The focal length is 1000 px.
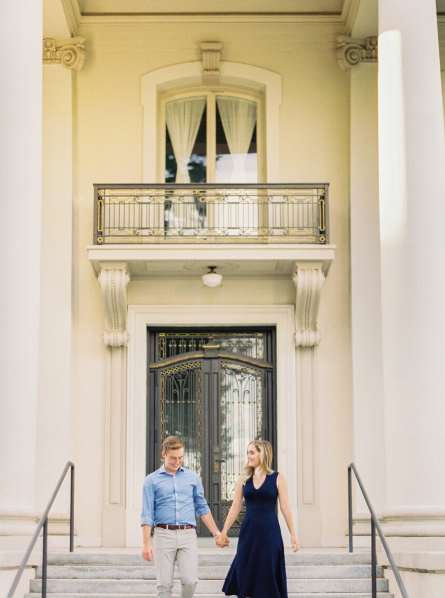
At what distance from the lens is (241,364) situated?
47.5ft

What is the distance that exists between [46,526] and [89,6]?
334 inches

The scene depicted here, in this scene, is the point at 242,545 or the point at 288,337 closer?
the point at 242,545

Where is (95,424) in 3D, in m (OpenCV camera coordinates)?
(-1.77, 1.75, 13.96)

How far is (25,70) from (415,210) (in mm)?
4612

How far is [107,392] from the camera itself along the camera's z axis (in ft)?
46.0

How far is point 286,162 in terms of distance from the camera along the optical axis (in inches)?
580

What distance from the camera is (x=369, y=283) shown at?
14.1 meters

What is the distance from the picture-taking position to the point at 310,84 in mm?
14913

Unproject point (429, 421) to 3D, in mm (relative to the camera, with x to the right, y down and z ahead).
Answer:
(2156, 1278, 10485)

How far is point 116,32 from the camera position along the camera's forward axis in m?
15.0

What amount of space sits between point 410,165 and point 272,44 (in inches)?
189

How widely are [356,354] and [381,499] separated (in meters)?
2.00

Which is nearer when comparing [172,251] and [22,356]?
[22,356]

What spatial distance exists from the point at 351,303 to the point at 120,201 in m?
3.56

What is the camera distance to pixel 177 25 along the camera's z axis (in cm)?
1507

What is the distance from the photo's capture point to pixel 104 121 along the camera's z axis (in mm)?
14790

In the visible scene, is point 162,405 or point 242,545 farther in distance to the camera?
point 162,405

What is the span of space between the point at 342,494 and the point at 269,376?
1966mm

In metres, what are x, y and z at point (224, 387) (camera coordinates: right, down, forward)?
(0.02, 1.27, 14.40)

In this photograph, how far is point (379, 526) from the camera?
9.28 metres
